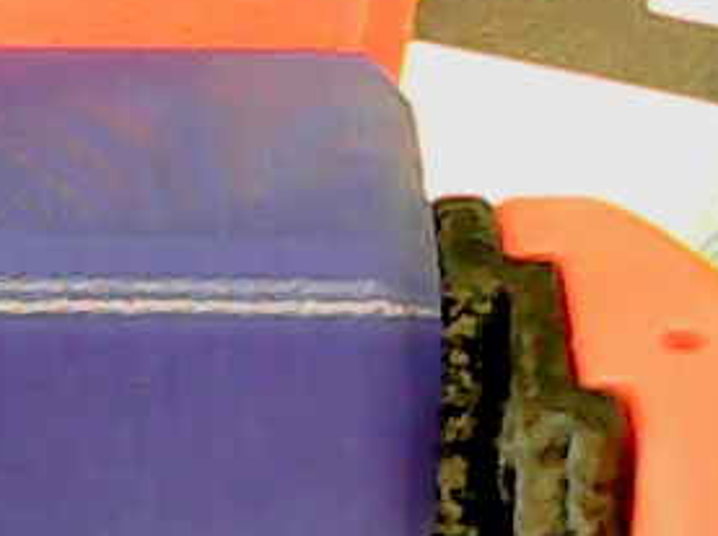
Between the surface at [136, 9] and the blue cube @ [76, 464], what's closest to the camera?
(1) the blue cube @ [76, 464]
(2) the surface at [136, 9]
1
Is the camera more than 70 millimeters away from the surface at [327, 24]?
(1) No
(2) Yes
2
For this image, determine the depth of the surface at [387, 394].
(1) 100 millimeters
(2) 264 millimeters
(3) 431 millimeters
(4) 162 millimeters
1
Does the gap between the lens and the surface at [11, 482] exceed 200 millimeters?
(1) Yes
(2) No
2
